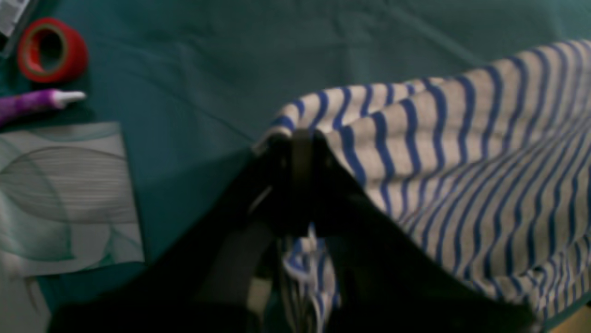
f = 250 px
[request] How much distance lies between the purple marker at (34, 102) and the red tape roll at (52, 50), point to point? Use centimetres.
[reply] 4
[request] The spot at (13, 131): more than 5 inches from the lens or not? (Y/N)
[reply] Y
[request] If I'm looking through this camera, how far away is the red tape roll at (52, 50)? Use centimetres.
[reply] 19
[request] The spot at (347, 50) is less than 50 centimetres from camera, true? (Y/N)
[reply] Y
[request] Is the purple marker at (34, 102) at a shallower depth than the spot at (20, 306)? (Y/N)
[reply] Y
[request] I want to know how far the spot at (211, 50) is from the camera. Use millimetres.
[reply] 204
